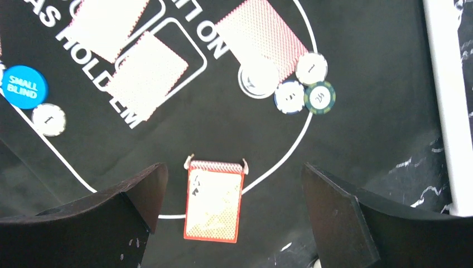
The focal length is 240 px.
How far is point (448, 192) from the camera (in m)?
0.322
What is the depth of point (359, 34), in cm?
28.9
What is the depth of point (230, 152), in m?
0.305
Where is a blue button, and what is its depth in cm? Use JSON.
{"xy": [23, 81], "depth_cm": 28.2}
